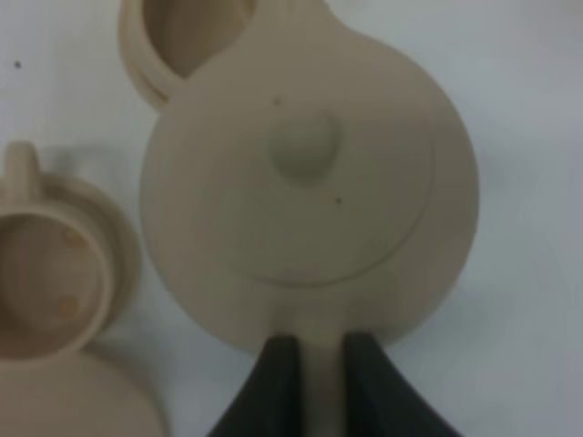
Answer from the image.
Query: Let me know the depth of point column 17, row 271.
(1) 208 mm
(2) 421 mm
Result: (1) 208 mm
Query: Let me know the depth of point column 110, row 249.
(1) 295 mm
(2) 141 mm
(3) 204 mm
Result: (3) 204 mm
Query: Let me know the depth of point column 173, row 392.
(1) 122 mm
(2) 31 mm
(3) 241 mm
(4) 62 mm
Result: (3) 241 mm
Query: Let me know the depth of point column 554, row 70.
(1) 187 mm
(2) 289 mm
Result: (2) 289 mm
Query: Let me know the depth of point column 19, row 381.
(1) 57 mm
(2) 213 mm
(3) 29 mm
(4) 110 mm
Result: (2) 213 mm
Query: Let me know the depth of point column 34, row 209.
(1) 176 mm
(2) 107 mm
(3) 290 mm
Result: (1) 176 mm
